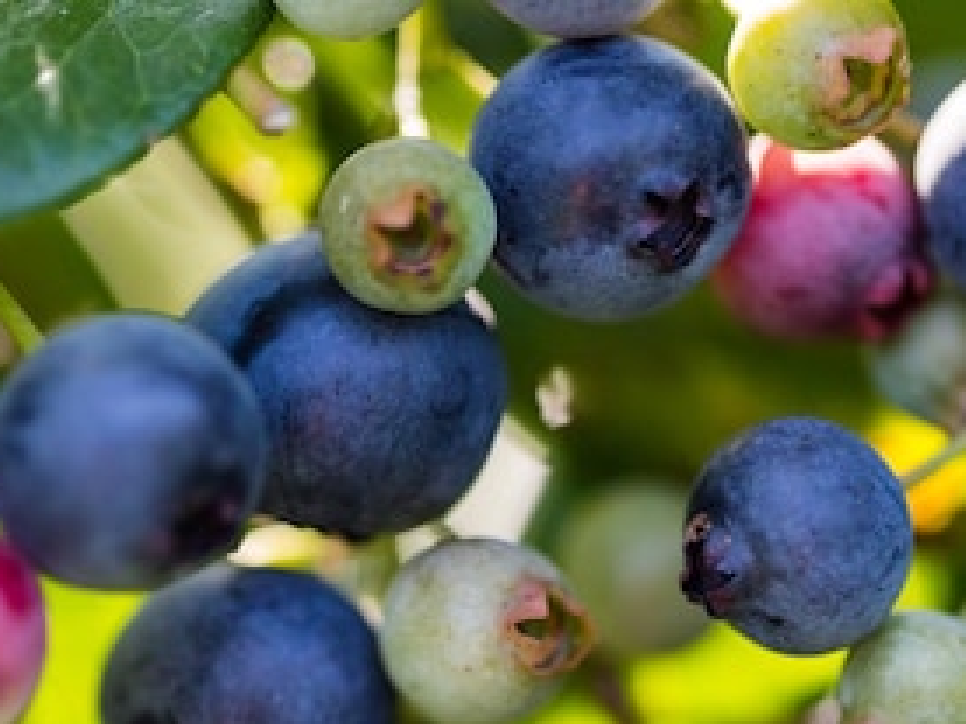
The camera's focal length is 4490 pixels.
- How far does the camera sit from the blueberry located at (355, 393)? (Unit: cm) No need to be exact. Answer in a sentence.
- As far as I can tell, the blueberry located at (355, 393) is 21 centimeters from the camera.
